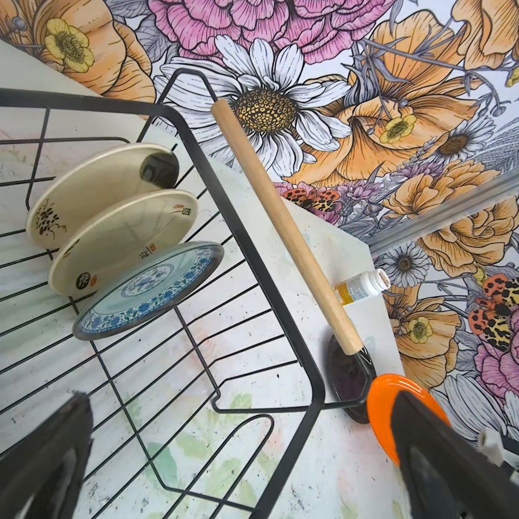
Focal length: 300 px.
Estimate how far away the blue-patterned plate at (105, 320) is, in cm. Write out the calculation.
Physical size ≈ 14.9 cm
Edge pixels: (78, 338), (217, 243)
Apparent size = √((217 − 78)² + (338 − 243)²) = 168 px
Depth = focal length × physical size / apparent size = 300 × 14.9 / 168 = 26.6 cm
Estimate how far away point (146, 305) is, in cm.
34.0
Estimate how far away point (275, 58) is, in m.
0.44
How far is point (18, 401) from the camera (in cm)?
25.4
